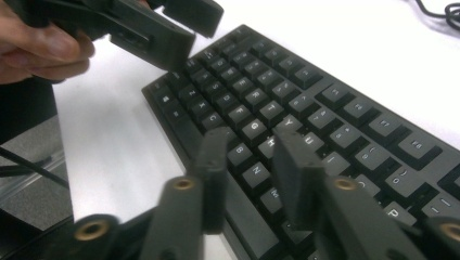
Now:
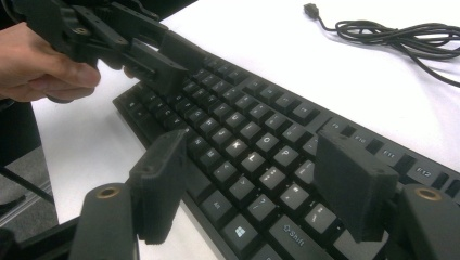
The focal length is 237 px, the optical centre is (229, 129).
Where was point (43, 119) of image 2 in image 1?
[63, 104]
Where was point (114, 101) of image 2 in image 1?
[143, 90]
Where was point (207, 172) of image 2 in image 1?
[272, 220]
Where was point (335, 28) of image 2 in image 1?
[445, 14]
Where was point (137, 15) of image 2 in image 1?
out of view
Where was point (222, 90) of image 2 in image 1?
[287, 94]
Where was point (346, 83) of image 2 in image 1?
out of view
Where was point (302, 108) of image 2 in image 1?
[415, 141]
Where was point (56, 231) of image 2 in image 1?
on the gripper
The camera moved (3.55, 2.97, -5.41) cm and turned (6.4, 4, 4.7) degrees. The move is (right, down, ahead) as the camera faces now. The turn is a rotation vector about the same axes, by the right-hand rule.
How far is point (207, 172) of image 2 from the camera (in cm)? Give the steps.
Same point in image 1: (272, 220)
Lens distortion: small
With the camera's turn undone = (272, 220) rotated by (-6.4, -4, -4.7) degrees = (265, 247)
Shift in y = 247 − 172 = 75 px
Pixels from centre = 247 − 129 = 118 px
Depth = (focal length × move down − pixels from centre × move ahead) ÷ shift = (237 × 2.97 − 118 × (-5.41)) ÷ 75 = (703.89 − (-638.38)) ÷ 75 = 1342.27 ÷ 75 = 17.9 cm
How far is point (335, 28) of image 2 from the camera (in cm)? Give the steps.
Same point in image 1: (445, 14)
Lens distortion: small
With the camera's turn undone = (445, 14) rotated by (-6.4, -4, -4.7) degrees = (400, 36)
Shift in x = 400 − 335 = 65 px
Pixels from centre = 400 − 229 = 171 px
Depth = (focal length × move right − pixels from centre × move ahead) ÷ shift = (237 × 3.55 − 171 × (-5.41)) ÷ 65 = (841.35 − (-925.11)) ÷ 65 = 1766.46 ÷ 65 = 27.2 cm
